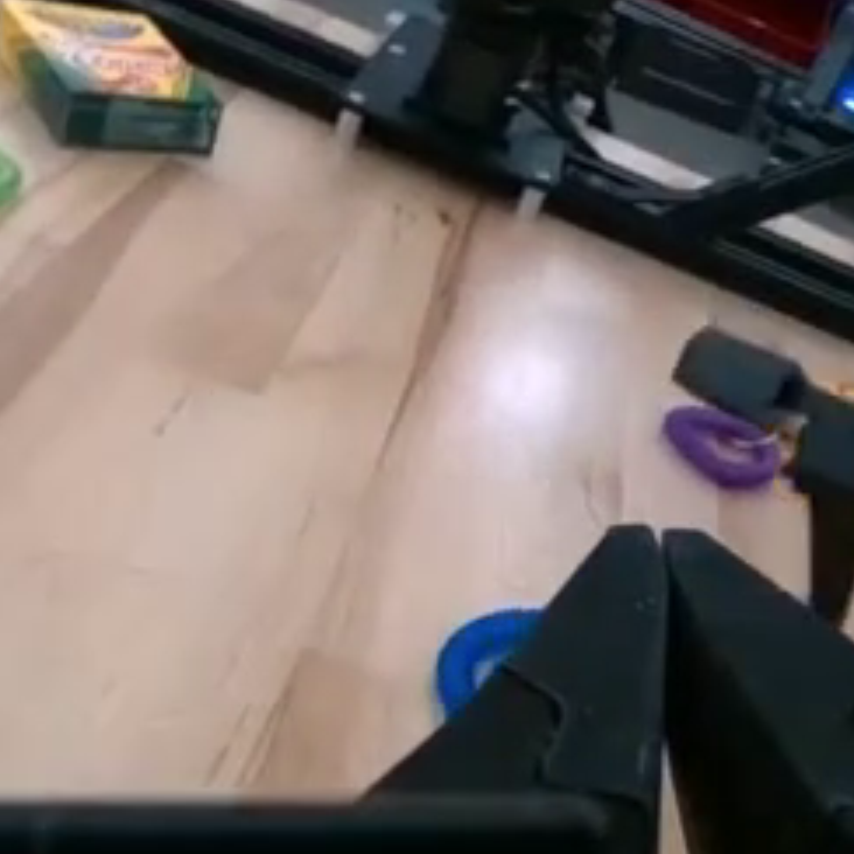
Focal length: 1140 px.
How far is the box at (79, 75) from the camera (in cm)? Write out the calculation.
True size ≈ 9.7 cm
Endpoints: (0, 64), (215, 94)
Size in pixels = √((215 − 0)² + (94 − 64)²) = 217 px
Distance from the camera = focal length × true size ÷ size in pixels = 1140 × 9.7 ÷ 217 = 51.0 cm
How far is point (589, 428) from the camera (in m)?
0.469
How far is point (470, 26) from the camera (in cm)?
60.3
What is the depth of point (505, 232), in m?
0.594
